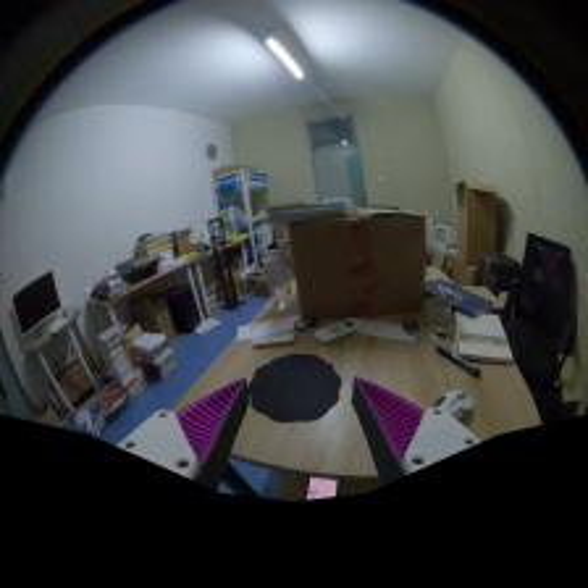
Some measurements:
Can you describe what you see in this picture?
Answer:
A two-jawed gripper with purple ribbed fingers is open over a wooden desk holding a dark round mat, a big cardboard box, papers and other odds and ends, in a cluttered room with a blue floor.
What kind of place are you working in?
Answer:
A cluttered office or workroom
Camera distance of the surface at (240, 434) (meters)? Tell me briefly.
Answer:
About 0.36 meters from the camera.
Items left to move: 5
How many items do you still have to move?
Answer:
5 items
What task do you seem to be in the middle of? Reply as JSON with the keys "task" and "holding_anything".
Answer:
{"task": "unclear; the open gripper is over a cluttered desk, perhaps about to handle something on it", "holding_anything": false}
